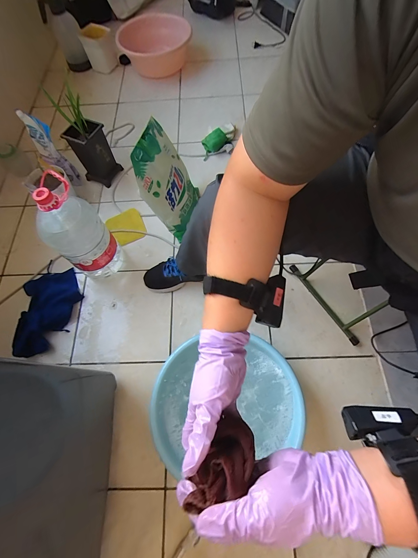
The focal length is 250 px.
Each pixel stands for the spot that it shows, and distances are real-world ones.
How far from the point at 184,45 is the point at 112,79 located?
15.02 inches

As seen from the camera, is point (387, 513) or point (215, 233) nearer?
point (387, 513)

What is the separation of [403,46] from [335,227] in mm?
283

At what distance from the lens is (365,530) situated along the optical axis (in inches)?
8.30

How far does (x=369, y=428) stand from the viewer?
27.2 cm

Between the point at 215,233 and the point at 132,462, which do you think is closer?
the point at 215,233

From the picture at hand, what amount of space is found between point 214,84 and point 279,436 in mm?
1547

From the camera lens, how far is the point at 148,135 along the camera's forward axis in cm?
75.1

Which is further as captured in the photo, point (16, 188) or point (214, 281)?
point (16, 188)

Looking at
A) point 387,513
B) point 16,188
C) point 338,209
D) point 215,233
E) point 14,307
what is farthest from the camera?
point 16,188

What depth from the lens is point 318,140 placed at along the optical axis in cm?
22.5

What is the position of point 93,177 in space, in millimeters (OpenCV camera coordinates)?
(-456, -400, 1000)

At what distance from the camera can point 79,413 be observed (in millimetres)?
630

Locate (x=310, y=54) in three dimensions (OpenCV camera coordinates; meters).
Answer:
(0.076, -0.169, 0.191)

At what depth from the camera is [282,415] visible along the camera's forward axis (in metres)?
0.62

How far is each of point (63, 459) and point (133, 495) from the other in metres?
0.19

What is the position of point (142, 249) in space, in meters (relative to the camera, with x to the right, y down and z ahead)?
(-0.234, -0.104, 0.900)

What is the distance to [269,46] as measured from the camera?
4.334ft

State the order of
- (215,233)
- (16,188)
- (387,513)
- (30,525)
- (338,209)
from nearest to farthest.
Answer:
(387,513) → (215,233) → (338,209) → (30,525) → (16,188)

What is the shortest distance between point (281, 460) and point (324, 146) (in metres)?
0.31

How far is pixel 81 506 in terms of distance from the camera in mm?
605

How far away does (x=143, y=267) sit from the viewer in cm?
88.1

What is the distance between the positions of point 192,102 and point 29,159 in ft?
2.56
